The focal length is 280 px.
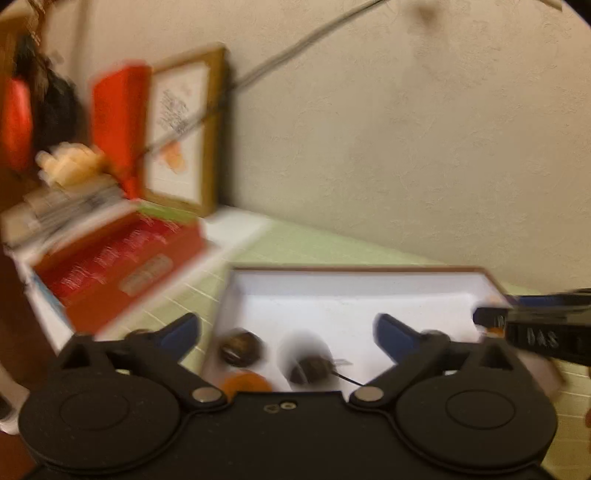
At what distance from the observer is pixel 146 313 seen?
288 mm

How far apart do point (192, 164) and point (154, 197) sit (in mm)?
170

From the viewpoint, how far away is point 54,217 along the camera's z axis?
456 millimetres

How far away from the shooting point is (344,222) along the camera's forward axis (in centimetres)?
47.3

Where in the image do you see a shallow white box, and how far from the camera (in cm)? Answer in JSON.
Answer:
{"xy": [351, 292], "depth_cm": 31.3}

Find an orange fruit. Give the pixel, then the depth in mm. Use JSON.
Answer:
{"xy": [244, 382], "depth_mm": 181}

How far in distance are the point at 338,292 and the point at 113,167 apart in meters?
0.669

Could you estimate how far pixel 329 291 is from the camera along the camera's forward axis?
31.2cm

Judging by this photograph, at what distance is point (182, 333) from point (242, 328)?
169 millimetres

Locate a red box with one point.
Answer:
(122, 266)

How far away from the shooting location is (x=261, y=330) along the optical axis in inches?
10.82

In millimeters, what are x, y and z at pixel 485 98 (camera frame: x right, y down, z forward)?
(277, -217, 268)

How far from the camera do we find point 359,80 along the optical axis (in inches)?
13.87

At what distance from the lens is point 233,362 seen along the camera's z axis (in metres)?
0.224

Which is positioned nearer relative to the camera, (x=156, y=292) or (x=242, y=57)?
(x=156, y=292)

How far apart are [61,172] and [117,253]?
36.9 centimetres

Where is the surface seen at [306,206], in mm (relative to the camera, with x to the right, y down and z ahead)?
(30, -82, 498)

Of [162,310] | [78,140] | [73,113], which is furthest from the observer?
[78,140]

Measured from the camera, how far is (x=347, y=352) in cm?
24.8

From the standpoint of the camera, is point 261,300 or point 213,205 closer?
point 261,300
